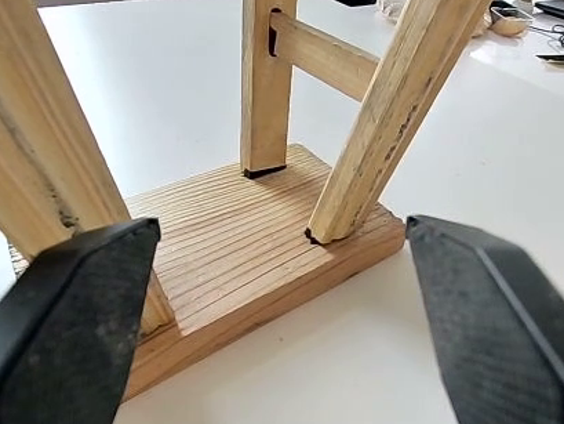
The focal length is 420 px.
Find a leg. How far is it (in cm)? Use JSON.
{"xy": [426, 36], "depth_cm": 15.8}
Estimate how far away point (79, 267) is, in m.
0.070
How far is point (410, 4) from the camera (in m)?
0.159
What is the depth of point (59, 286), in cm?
6.6
